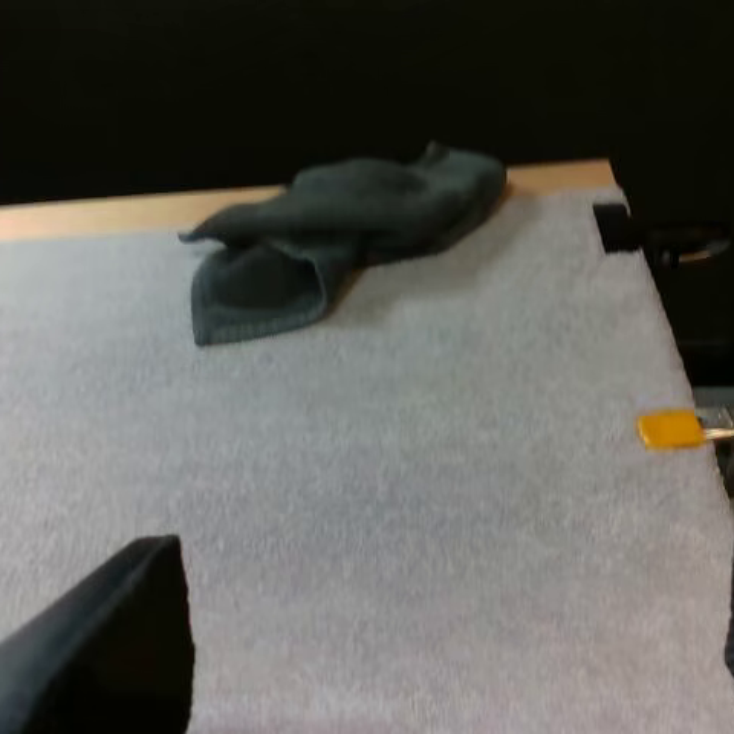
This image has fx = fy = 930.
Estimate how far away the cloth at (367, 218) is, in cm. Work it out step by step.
Actual size: about 26.7 cm
Edges: (192, 301), (493, 159)
Size in the image = sqrt((493 - 192)^2 + (301 - 159)^2) = 333 px
Depth = focal length * actual size / size in the image = 930 * 26.7 / 333 = 74.6 cm
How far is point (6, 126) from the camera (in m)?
1.211
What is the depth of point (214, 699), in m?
0.448
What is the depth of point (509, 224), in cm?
75.5
